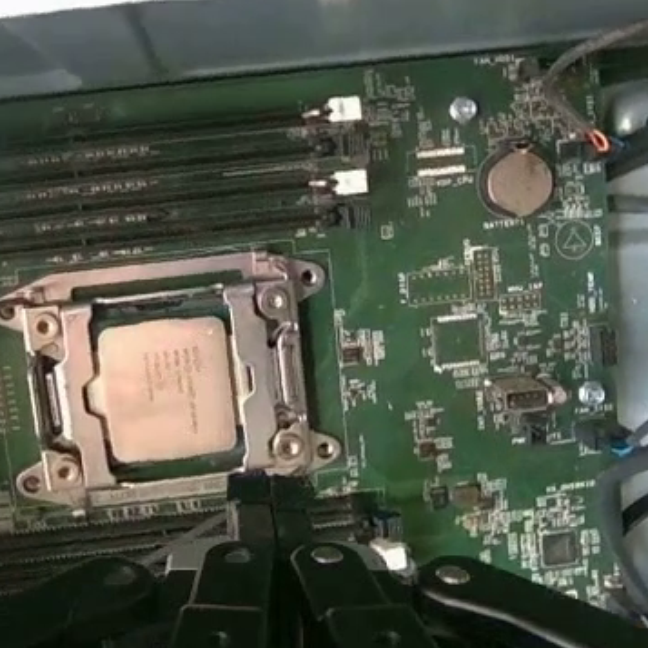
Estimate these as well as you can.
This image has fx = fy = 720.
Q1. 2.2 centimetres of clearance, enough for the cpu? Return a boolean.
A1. false

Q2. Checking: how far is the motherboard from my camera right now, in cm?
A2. approx. 23.0 centimetres

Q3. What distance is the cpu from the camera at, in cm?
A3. approx. 22.0 centimetres

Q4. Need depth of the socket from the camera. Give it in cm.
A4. approx. 22.4 centimetres

